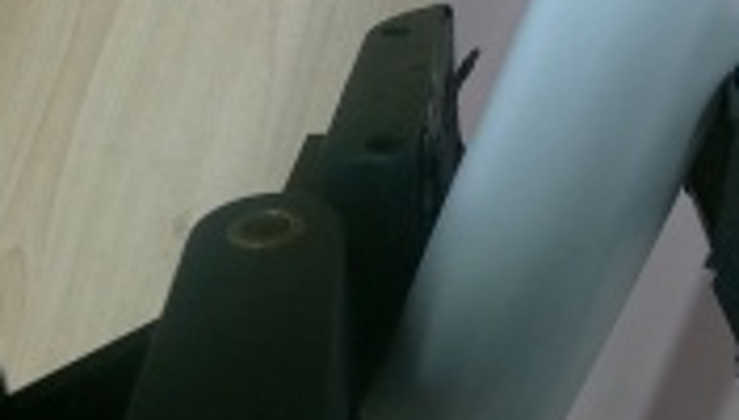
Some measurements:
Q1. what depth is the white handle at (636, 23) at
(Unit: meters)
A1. 0.080 m

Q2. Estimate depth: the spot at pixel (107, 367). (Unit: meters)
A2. 0.074 m

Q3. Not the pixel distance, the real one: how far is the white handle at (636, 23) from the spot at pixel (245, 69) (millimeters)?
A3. 276 mm

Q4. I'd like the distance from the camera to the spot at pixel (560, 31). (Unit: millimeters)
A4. 82 mm

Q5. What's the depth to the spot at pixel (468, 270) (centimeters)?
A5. 8.6 cm

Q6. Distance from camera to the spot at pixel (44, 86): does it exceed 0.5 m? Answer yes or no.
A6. no

